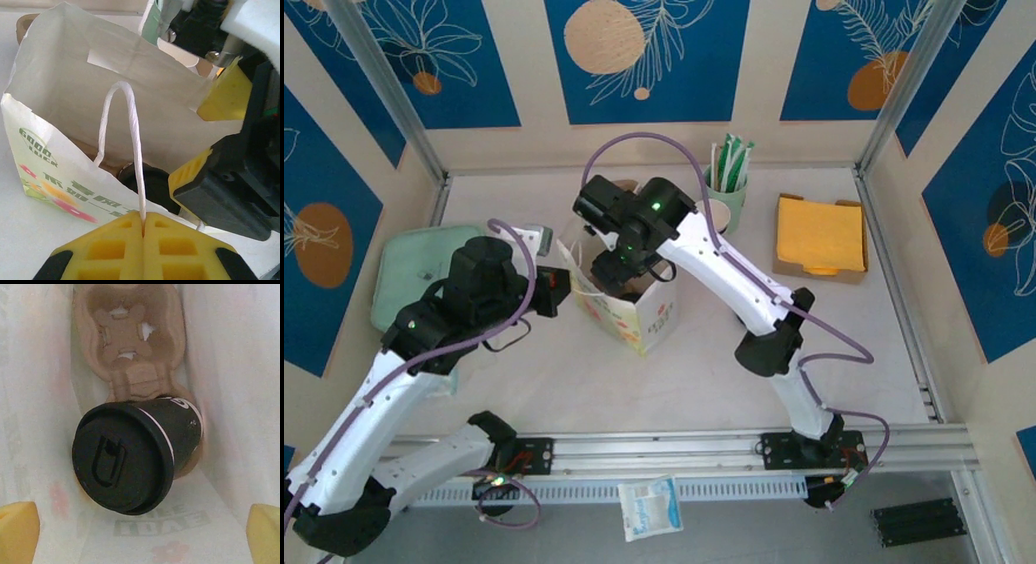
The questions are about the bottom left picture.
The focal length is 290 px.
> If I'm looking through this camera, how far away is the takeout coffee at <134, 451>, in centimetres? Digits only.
19.5
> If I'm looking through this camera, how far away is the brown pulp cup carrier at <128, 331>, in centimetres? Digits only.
28.4
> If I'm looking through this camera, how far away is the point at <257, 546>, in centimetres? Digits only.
9.0
